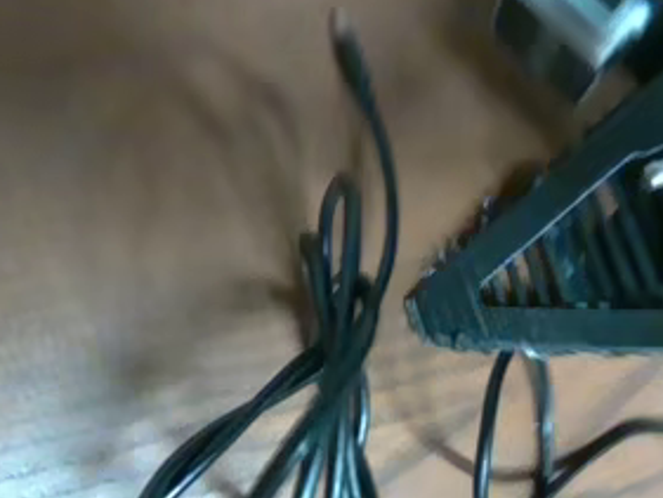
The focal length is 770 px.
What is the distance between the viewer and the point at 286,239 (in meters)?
0.268

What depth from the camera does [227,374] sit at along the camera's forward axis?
257 mm

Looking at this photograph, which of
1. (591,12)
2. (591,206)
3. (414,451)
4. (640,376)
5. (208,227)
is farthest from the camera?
(640,376)

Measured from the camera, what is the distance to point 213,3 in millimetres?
265

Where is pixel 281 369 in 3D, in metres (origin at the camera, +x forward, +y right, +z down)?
(0.264, -0.017, 0.042)

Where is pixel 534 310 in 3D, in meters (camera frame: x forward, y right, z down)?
(0.181, 0.049, 0.015)

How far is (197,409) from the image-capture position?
25.3 centimetres

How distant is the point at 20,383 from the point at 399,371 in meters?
0.128

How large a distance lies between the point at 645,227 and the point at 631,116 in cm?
2.6

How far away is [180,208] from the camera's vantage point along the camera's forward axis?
0.256m

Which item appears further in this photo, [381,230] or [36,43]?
[381,230]

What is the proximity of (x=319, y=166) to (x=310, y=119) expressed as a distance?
0.055ft

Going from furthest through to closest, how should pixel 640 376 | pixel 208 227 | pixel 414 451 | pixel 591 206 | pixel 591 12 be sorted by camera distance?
pixel 640 376
pixel 414 451
pixel 208 227
pixel 591 12
pixel 591 206

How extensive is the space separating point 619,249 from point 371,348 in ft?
0.373

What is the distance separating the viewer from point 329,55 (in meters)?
0.279

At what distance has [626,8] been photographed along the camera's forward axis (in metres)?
0.230

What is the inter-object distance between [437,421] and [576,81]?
0.429 feet

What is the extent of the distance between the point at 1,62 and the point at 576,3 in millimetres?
175

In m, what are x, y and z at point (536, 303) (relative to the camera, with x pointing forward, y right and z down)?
(0.183, 0.050, 0.013)

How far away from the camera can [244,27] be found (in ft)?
0.879

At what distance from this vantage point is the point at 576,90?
0.256m

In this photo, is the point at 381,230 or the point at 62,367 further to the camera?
the point at 381,230

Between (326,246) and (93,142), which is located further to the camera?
(326,246)
